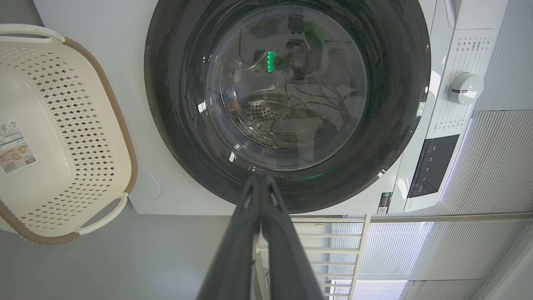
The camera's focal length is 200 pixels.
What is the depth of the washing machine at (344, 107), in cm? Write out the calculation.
Physical size ≈ 57.0 cm
Edge pixels: (149, 107), (471, 107)
Apparent size = 471 - 149 = 322 px
Distance from the camera = focal length * physical size / apparent size = 200 * 57.0 / 322 = 35.4 cm
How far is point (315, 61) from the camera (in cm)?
34.5
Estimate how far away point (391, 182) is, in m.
0.422
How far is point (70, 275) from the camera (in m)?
0.377
